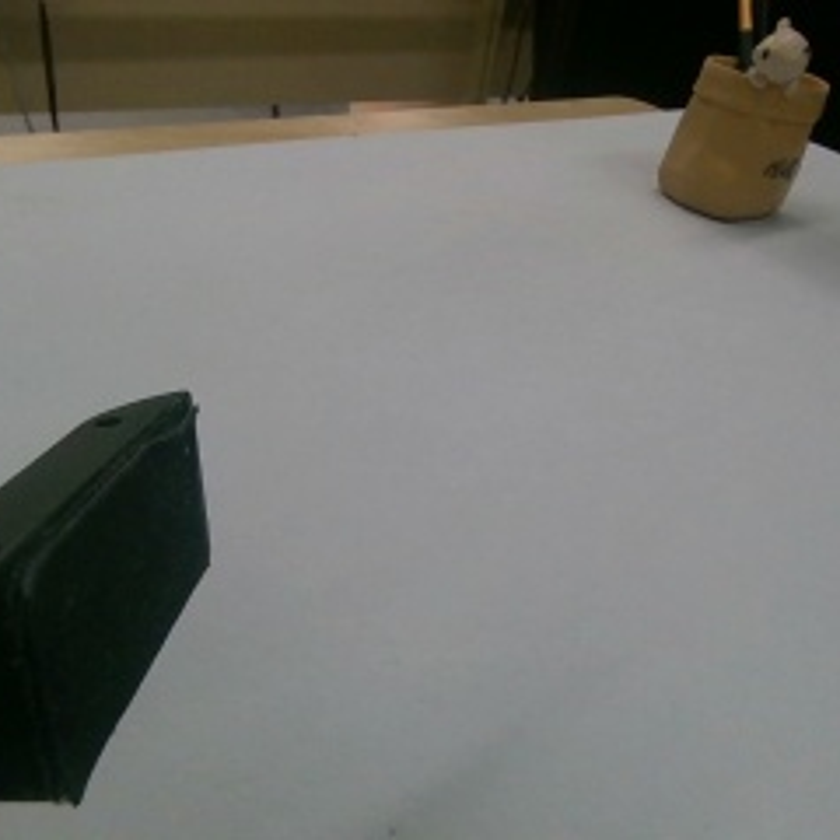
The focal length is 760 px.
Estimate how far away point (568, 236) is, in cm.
39.3
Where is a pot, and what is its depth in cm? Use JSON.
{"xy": [740, 141], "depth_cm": 42.3}
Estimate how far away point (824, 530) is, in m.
0.236
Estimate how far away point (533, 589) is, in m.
0.196
